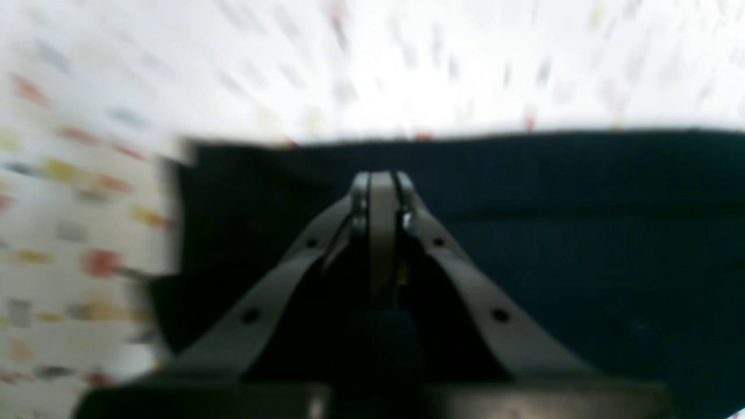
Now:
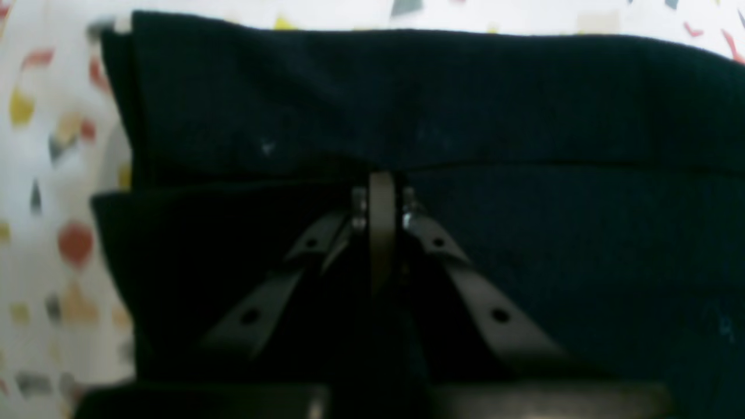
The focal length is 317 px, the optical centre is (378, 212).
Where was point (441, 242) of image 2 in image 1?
on the gripper
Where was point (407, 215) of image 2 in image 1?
on the gripper
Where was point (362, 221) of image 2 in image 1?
on the gripper
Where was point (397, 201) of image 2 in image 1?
on the gripper
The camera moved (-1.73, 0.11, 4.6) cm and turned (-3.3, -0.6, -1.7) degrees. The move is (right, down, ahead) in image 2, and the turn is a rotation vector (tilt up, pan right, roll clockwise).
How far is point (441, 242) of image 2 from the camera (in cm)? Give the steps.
In image 1: it moves with the camera, so can't triangulate
Depth by eye ~ 8.8 cm
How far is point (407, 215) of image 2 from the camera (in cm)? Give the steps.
In image 1: it moves with the camera, so can't triangulate
Depth by eye ~ 9.8 cm
